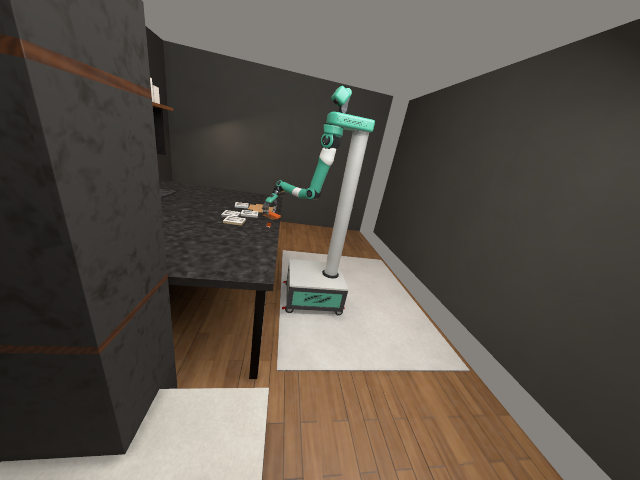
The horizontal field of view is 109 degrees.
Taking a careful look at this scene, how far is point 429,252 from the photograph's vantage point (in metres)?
2.858

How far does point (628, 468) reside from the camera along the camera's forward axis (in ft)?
3.824

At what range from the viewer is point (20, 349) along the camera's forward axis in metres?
0.575

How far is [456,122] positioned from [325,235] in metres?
2.371

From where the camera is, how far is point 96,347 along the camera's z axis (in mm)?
602

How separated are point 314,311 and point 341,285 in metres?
0.354

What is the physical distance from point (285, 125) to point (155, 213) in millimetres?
3325

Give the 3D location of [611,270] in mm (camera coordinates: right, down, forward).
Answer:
(1667, 174, 1299)

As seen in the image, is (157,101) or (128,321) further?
(157,101)

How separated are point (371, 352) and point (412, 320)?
2.189ft

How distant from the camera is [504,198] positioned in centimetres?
197.0

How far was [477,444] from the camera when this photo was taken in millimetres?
1265

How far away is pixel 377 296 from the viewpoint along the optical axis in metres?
2.446

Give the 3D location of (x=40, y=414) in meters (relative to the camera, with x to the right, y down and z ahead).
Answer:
(-0.820, 0.512, 0.666)

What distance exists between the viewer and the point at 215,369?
140.7 cm

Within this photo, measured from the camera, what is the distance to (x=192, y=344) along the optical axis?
154.1 cm

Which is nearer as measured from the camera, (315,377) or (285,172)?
(315,377)

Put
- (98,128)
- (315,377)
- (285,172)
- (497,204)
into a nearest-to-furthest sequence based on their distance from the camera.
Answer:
(98,128)
(315,377)
(497,204)
(285,172)

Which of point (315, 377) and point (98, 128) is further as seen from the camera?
point (315, 377)

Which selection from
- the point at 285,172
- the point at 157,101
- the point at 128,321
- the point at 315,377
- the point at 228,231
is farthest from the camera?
the point at 285,172

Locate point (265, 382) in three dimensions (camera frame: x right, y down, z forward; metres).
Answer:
(-0.332, 0.869, 1.385)

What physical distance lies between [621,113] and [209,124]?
422.1 centimetres

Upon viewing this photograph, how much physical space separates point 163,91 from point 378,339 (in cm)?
417.9
